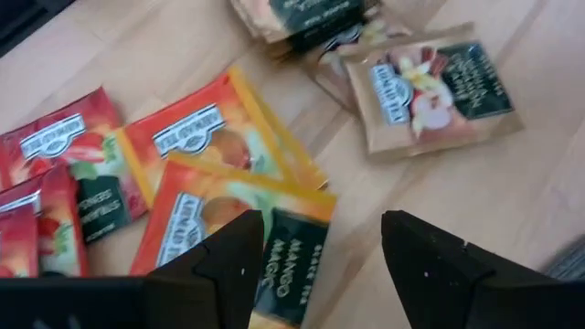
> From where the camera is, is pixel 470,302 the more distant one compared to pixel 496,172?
nope
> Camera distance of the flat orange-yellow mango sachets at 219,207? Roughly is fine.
12 cm
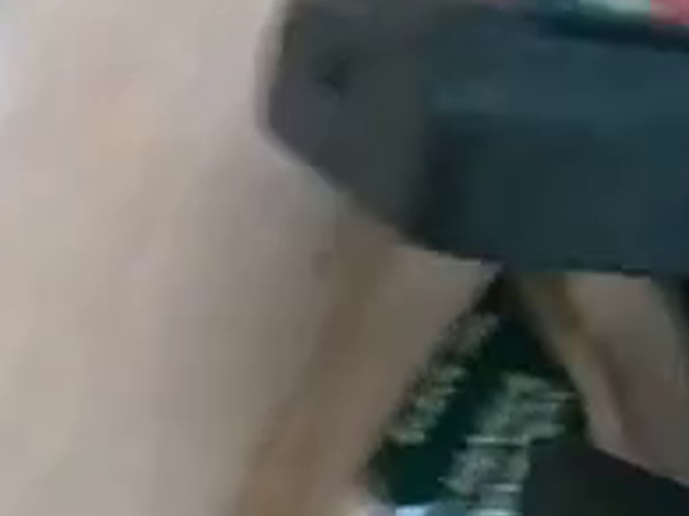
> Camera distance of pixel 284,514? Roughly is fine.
14 cm
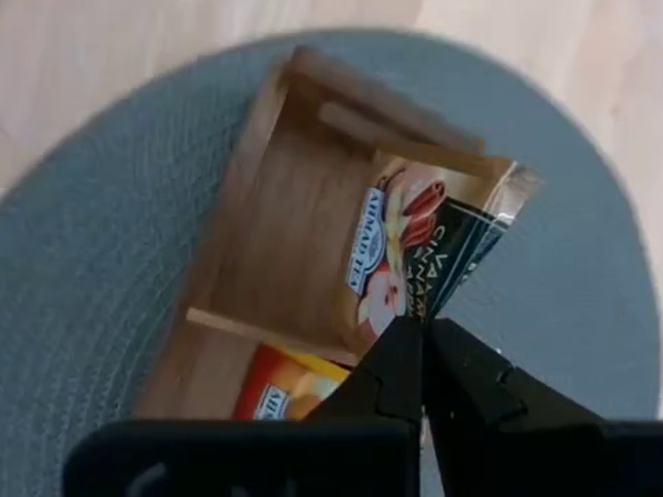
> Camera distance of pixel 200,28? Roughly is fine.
17 cm
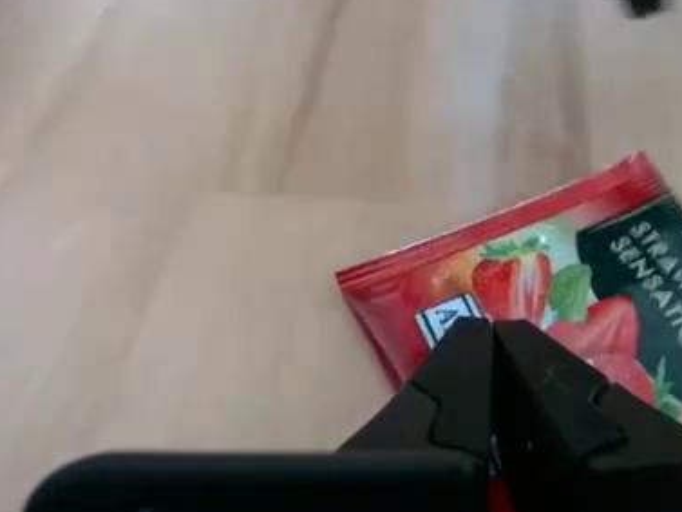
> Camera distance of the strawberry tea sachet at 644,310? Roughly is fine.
11 cm
